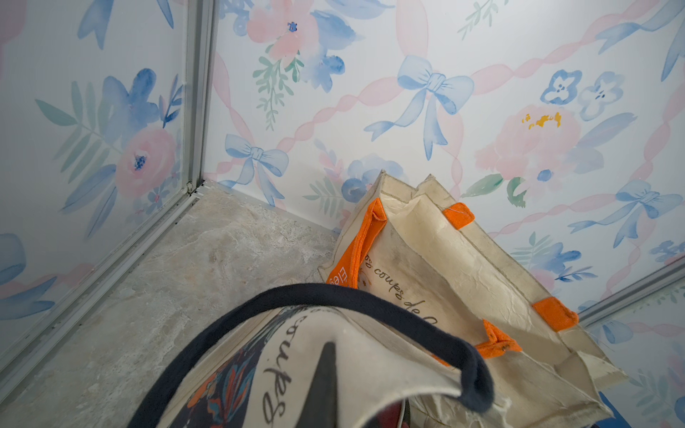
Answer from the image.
Tell me the distance between the point at (223,17) and the point at (258,32). (in millimetres) Reply in plain English.

The distance is about 58mm.

what is distance of the point at (385,80) to the camera
(in millimetres) Reply in plain English.

The point at (385,80) sits about 443mm away.

How far does the point at (258,32) lie from the point of view of this shot, in millimetres? Reply in plain English.

Approximately 413mm.

